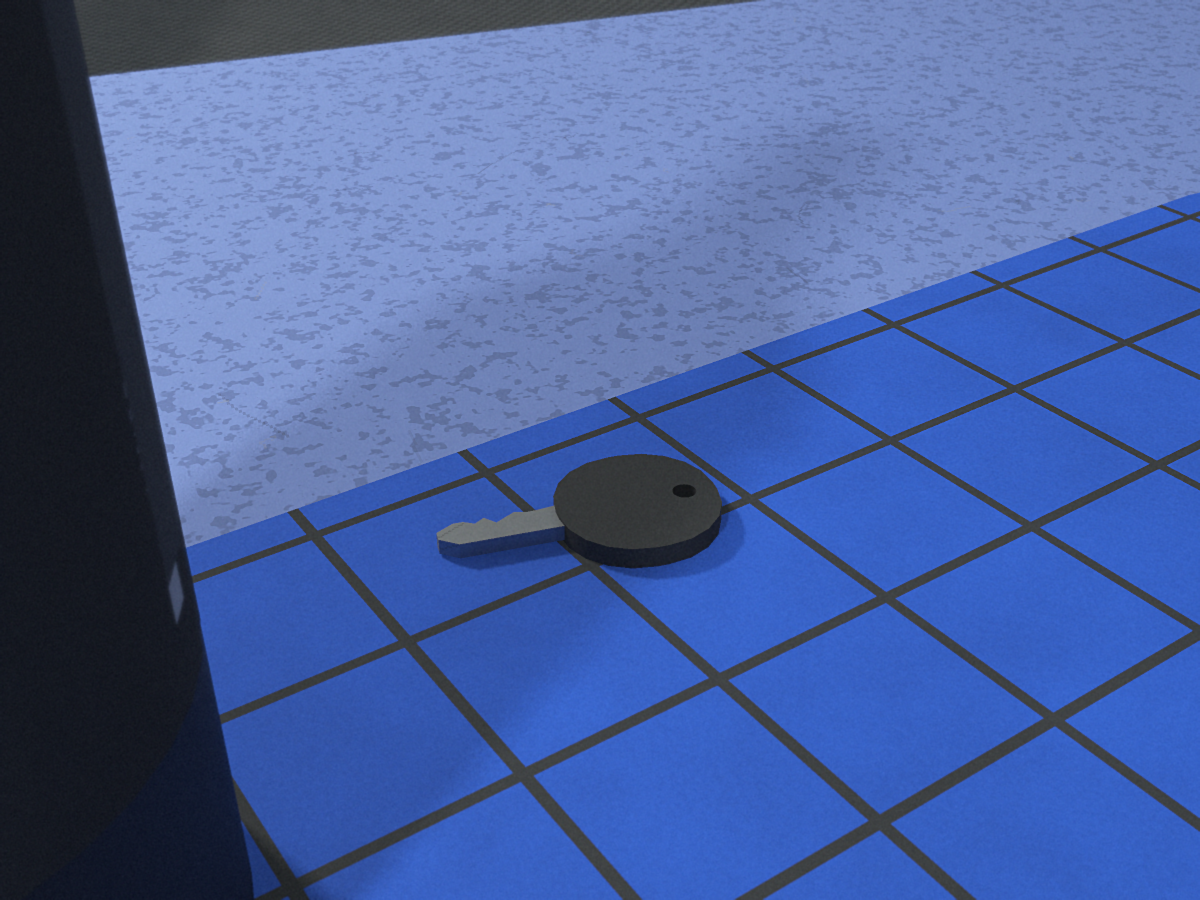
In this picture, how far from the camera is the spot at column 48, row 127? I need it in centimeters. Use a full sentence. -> The image puts the spot at column 48, row 127 at a depth of 10.4 centimetres.
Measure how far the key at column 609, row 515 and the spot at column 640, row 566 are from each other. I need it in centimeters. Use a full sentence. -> The 3D distance between the key at column 609, row 515 and the spot at column 640, row 566 comes to 1.1 centimetres.
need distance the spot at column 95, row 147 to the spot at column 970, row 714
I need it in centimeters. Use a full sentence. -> The Euclidean distance from the spot at column 95, row 147 to the spot at column 970, row 714 measures 13.6 centimetres.
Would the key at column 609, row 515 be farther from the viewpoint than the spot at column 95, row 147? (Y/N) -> Y.
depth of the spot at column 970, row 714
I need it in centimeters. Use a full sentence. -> The spot at column 970, row 714 lies at roughly 19.4 centimetres from the camera.
